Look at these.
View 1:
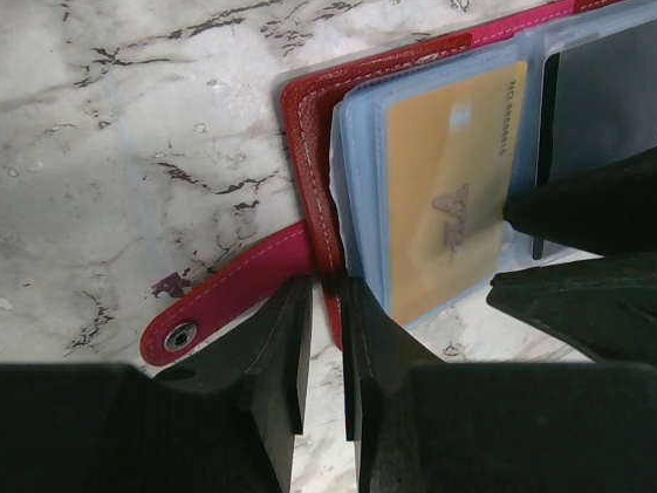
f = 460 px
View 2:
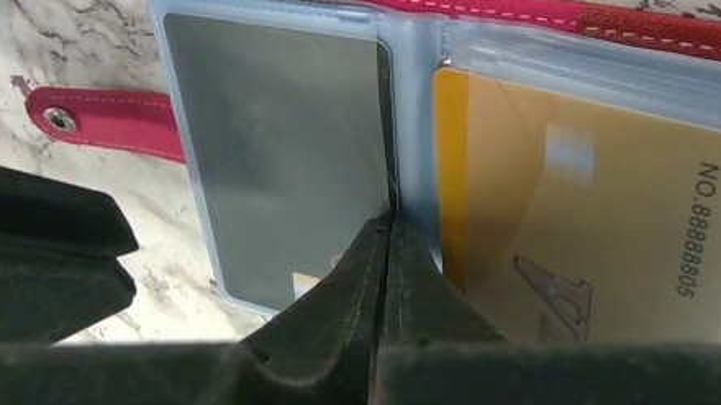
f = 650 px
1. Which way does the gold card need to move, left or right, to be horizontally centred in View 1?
left
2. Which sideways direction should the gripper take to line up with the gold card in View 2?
right
